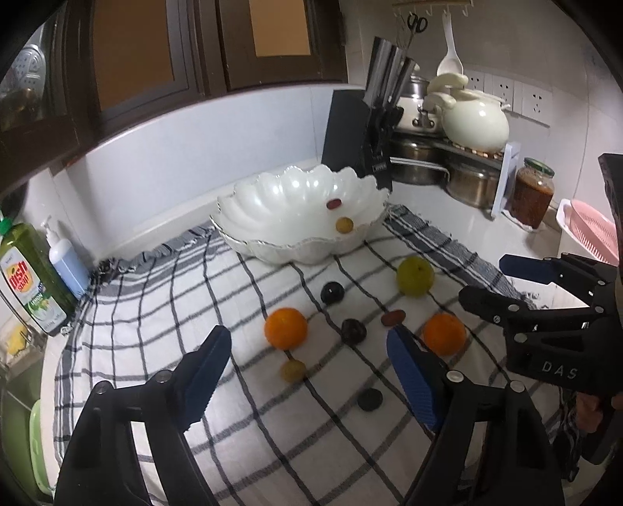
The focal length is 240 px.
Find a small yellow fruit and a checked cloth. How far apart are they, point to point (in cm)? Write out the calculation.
Small yellow fruit: pixel (293, 370), depth ≈ 20.4 cm
Checked cloth: pixel (155, 311), depth ≈ 29.5 cm
Offset across the image ≈ 21.4 cm
Depth offset = 29.5 − 20.4 = 9.1 cm
Straight-line distance = √(offset across the image² + depth offset²) = √(21.4² + 9.1²) = 23.3 cm
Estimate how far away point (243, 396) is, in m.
0.201
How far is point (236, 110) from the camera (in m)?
0.394
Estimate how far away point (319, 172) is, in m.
0.467
